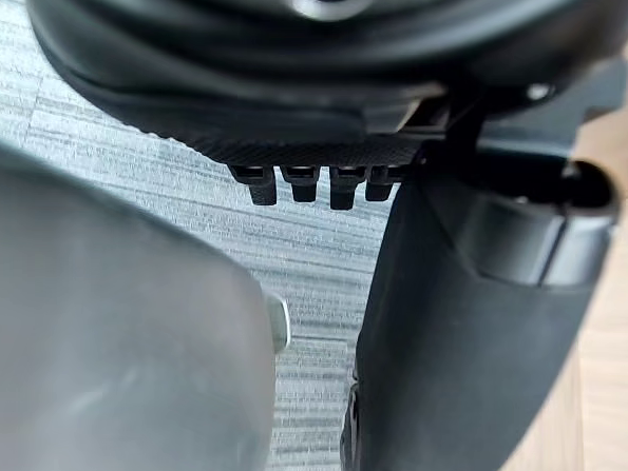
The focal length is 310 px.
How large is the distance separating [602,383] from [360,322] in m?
0.41

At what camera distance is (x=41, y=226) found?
0.511ft

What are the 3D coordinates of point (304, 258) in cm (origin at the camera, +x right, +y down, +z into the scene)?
(-1.6, 3.8, 52.2)

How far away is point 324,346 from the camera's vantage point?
50.3 centimetres

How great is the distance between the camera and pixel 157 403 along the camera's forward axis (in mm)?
151

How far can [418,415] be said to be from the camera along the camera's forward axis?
53 mm

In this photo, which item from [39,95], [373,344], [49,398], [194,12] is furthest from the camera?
[39,95]

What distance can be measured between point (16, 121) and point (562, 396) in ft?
2.98

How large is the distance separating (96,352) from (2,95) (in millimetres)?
478

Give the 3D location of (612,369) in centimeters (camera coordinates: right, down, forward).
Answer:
(48.0, 21.5, 48.5)

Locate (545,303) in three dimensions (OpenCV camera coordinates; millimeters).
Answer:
(34, 10, 45)

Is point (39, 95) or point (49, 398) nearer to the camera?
point (49, 398)

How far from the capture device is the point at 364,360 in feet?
0.21

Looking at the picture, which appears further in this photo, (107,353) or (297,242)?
(297,242)

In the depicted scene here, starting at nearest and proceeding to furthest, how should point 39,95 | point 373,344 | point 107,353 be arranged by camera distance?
point 373,344 → point 107,353 → point 39,95

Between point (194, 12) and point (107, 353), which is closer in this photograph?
point (194, 12)

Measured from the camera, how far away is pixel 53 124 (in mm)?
436

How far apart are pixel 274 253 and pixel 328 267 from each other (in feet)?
0.31

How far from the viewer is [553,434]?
0.49 m

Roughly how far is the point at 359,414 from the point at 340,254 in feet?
1.59

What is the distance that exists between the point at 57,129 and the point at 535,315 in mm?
562

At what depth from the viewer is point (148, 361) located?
0.16m

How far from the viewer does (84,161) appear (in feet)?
1.44
